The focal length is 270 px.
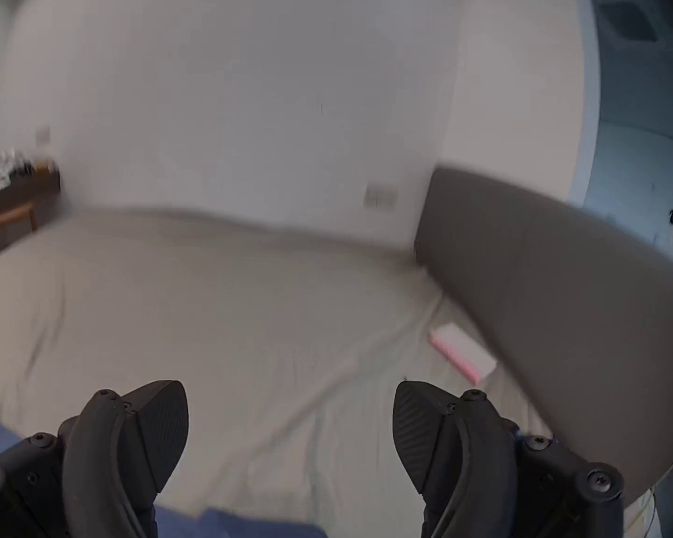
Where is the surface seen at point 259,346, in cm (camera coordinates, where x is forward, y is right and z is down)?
(58.4, -17.7, 18.3)

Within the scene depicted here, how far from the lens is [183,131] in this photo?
1.06 metres

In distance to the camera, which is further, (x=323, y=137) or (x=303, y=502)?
(x=323, y=137)

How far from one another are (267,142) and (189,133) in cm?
40.8

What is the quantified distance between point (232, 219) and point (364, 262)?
72.5 cm

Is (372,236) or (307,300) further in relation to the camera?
(372,236)

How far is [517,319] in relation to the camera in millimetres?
695

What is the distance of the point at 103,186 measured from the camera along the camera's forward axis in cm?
107.9

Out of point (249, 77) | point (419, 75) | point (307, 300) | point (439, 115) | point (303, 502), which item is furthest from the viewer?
point (439, 115)

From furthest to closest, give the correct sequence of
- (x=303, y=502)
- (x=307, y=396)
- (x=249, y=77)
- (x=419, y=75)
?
1. (x=419, y=75)
2. (x=249, y=77)
3. (x=307, y=396)
4. (x=303, y=502)

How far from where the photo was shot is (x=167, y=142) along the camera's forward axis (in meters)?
1.07

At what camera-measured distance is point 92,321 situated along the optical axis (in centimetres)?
46.2

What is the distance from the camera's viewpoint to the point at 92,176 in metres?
1.03

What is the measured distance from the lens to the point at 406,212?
1.43 meters

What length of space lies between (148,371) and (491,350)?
0.97 metres

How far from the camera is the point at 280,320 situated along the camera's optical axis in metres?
0.69

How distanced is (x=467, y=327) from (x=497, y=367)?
0.20 m

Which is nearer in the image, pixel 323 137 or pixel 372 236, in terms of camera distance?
pixel 323 137

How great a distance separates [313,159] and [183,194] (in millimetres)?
710

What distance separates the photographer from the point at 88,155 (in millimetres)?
973

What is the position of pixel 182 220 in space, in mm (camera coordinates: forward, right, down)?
(1167, -770, -249)

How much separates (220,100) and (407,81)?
940 mm

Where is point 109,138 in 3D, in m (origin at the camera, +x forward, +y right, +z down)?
(0.970, -1.225, -0.747)
